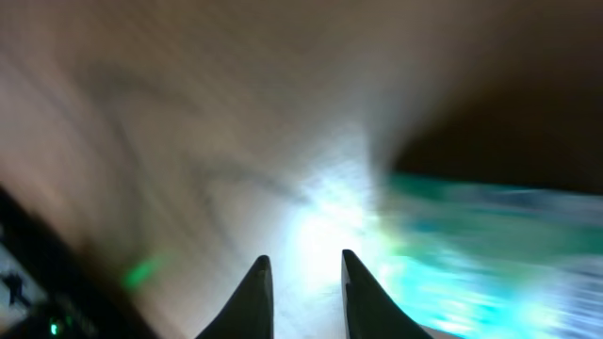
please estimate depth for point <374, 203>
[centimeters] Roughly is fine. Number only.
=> 14
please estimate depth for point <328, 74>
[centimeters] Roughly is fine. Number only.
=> 13
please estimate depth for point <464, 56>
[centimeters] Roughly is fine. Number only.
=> 11
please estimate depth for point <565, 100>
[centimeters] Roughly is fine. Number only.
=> 10
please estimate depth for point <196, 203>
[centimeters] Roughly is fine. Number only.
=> 18
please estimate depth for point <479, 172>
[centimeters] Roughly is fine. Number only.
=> 12
